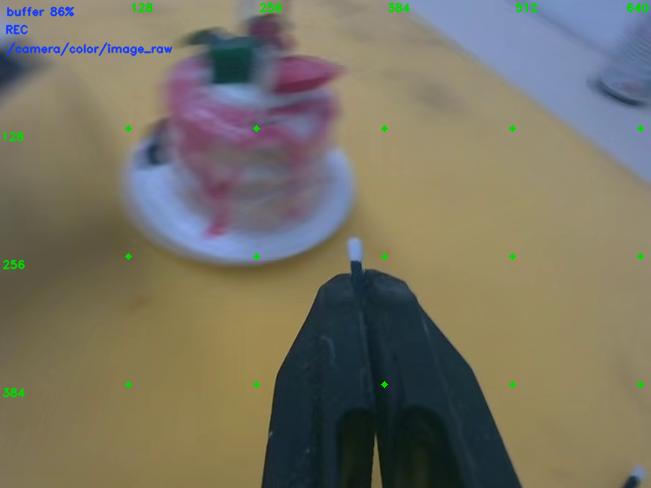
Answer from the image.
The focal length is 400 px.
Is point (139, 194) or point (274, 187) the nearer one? Point (274, 187).
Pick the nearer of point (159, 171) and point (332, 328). Point (332, 328).
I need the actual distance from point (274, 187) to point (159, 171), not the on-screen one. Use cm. 7 cm.
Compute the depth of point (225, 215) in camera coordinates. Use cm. 18 cm.
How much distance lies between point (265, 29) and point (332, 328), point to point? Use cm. 15 cm.
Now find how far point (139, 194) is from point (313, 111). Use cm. 10 cm.
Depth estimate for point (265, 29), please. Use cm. 17 cm.
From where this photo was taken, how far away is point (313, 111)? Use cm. 17 cm.
